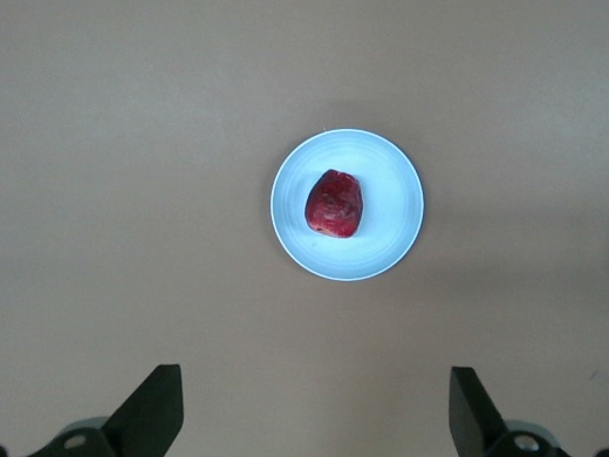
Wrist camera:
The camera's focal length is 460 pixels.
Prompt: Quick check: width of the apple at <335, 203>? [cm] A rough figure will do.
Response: Probably around 6 cm.

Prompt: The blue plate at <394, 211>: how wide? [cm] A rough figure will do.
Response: Somewhere near 20 cm.

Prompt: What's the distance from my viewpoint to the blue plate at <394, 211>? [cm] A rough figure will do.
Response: About 61 cm.

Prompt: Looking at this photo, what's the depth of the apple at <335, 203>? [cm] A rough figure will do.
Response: Roughly 52 cm from the viewpoint.

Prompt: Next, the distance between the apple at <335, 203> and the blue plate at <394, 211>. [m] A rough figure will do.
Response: Roughly 0.11 m in a straight line.

